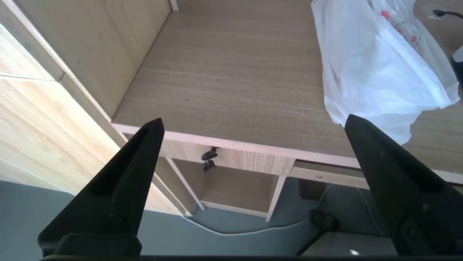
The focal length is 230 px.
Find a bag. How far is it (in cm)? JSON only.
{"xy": [383, 65], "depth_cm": 27.2}
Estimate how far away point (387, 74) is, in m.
0.269
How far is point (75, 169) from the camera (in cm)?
62.3
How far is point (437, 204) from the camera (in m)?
0.072
